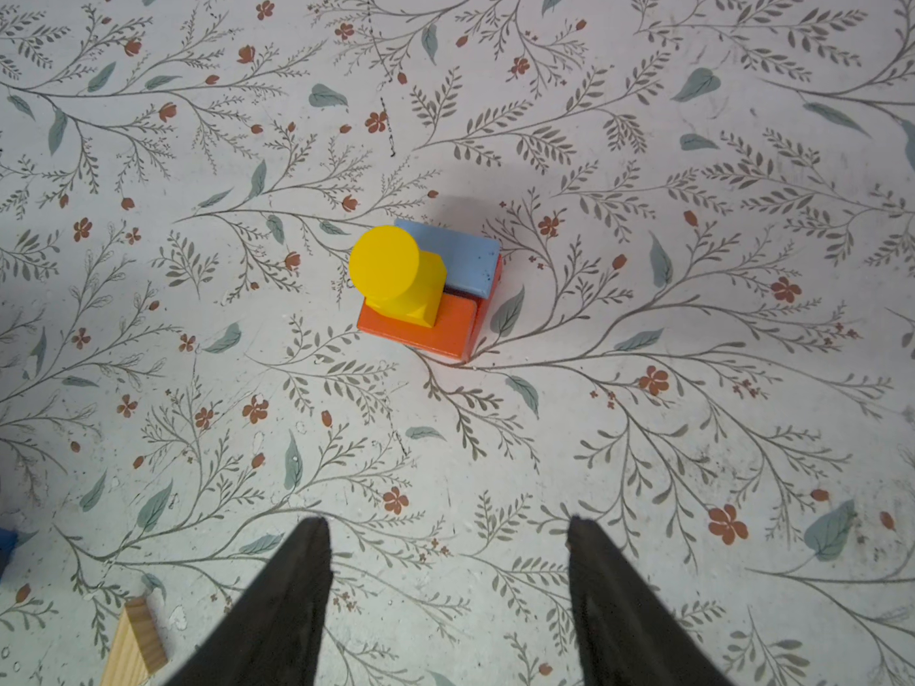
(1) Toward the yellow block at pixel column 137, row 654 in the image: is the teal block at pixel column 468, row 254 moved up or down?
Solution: down
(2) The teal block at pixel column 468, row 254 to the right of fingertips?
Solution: Yes
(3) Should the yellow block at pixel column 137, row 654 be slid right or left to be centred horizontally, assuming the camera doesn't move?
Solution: right
